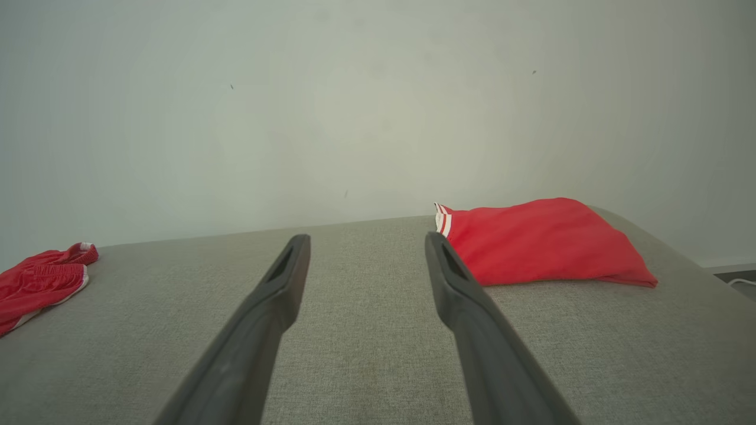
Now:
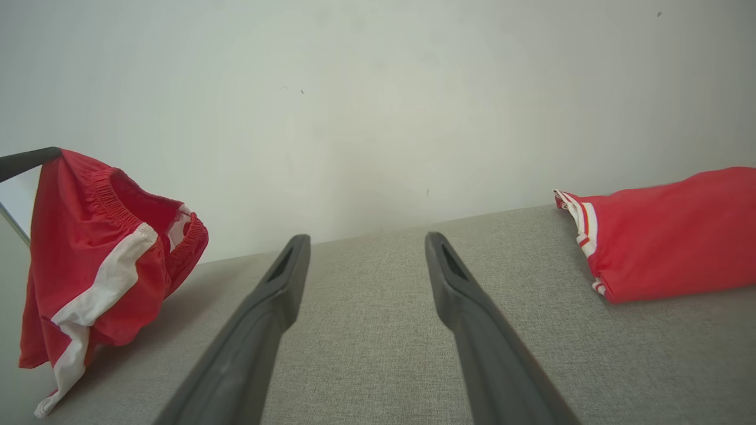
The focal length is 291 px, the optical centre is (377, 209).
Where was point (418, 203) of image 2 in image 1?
[336, 204]
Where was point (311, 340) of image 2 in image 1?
[207, 315]
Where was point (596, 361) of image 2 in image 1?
[420, 327]
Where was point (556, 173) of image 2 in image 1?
[451, 189]
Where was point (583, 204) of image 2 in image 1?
[446, 215]
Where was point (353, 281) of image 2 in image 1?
[256, 268]
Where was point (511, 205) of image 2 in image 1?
[414, 213]
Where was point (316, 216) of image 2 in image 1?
[237, 209]
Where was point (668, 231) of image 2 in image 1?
[494, 239]
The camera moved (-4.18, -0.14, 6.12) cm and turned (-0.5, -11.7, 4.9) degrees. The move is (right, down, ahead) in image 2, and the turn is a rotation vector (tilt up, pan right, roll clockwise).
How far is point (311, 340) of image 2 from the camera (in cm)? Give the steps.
Match in image 1: (207, 315)
Lens distortion: small
Corrected for the turn = (207, 315) rotated by (0.5, 11.7, -4.9) degrees = (288, 314)
Disparity in y = 314 - 340 = -26 px
Pixels from centre = 314 - 209 = 105 px
Depth = (focal length × move down - pixels from centre × move ahead) / disparity = (291 × (-0.14) - 105 × 6.12) / (-26) = (-40.74 - 642.6) / (-26) = -683.34 / (-26) = 26.3 cm
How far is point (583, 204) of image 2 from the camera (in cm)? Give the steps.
Match in image 1: (446, 215)
Lens distortion: small
Corrected for the turn = (446, 215) rotated by (0.5, 11.7, -4.9) degrees = (513, 204)
Disparity in x = 513 - 583 = -70 px
Pixels from centre = 513 - 377 = 136 px
Depth = (focal length × move right - pixels from centre × move ahead) / disparity = (291 × (-4.18) - 136 × 6.12) / (-70) = (-1216.38 - 832.32) / (-70) = -2048.7 / (-70) = 29.3 cm
